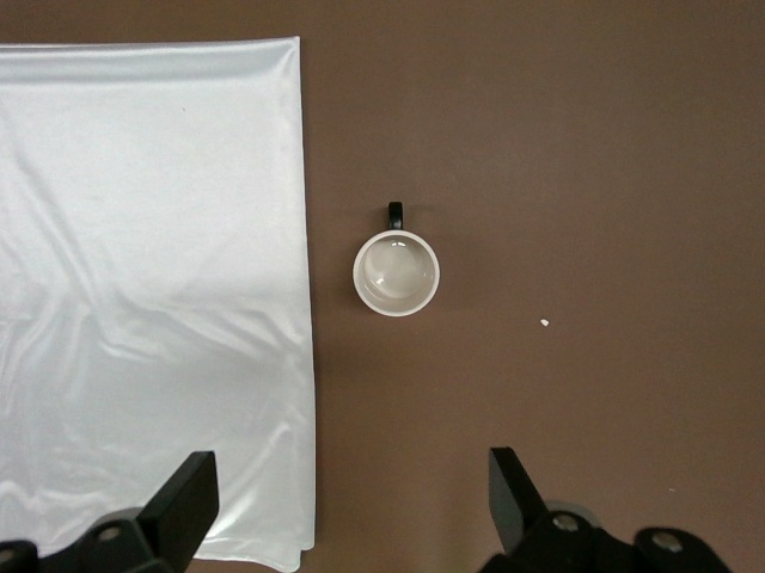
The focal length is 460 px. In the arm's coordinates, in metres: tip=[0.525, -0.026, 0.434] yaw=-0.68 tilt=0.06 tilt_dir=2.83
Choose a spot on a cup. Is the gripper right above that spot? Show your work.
Cup: pixel (397, 273)
Spot straight below the gripper: (393, 287)
Gap right in the image ≈ 0.006 m
Gap up in the image ≈ 0.019 m
Image right, in the arm's axes = (cos(yaw), sin(yaw)) = (cos(-0.68), sin(-0.68)) = (0.778, -0.629)
Image up, in the arm's axes = (-sin(yaw), cos(yaw)) = (0.629, 0.778)
Move = gap right × image right + gap up × image up = 0.006 × (0.778, -0.629) + 0.019 × (0.629, 0.778) = (0.017, 0.011) m
Target = tip + move = (0.525, -0.026) + (0.017, 0.011) = (0.542, -0.015) m
Length of the move = √(0.017² + 0.011²) = 0.02025 m
Lined up (within 0.02 m)? 0.02025 ≥ 0.02, so no
